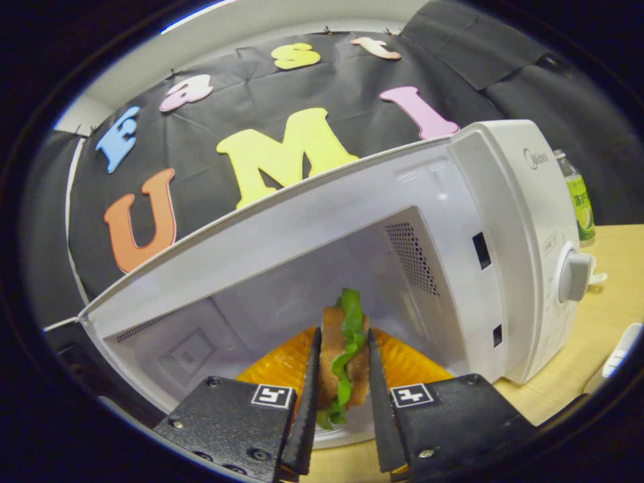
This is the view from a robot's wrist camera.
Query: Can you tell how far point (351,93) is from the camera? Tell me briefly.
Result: Roughly 21.8 inches.
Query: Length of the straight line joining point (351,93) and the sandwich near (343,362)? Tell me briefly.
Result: About 31.2 inches apart.
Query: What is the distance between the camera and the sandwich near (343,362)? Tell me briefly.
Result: Approximately 3.9 inches.
